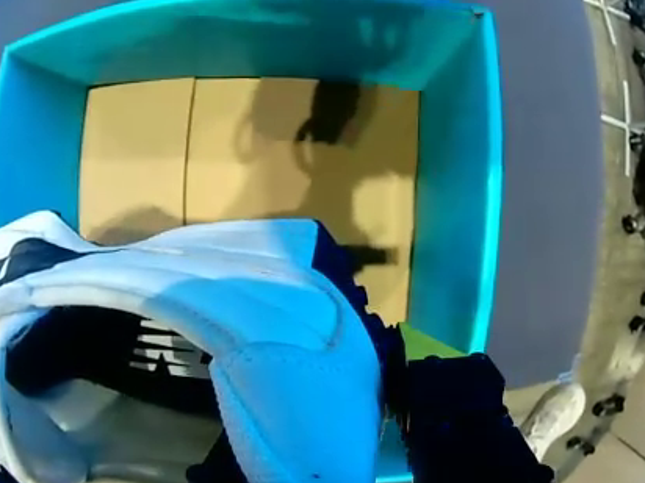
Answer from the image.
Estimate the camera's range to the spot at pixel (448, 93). 7.8 in from the camera.
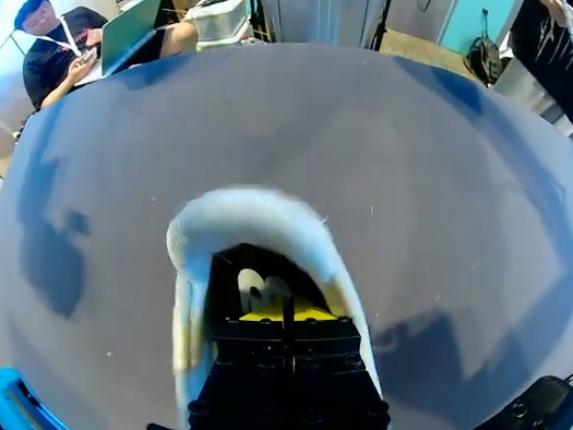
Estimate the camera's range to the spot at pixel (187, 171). 7.7 in from the camera.
